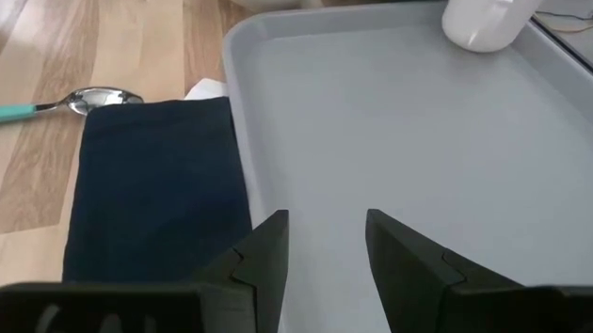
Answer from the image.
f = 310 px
Q: Depth estimate for point column 56, row 222, please.
A: It's about 214 millimeters away.
Q: What's the camera depth reading for point column 547, row 143?
A: The camera is 277 millimeters from point column 547, row 143.
Q: ok so point column 487, row 111 and point column 375, row 229, which one is further away from the camera in this shot
A: Point column 487, row 111 is more distant.
Q: Give me the depth of point column 15, row 269.
A: Point column 15, row 269 sits about 195 millimeters away.
Q: what is distance of point column 277, row 21 to the camera
A: The camera is 339 millimeters from point column 277, row 21.
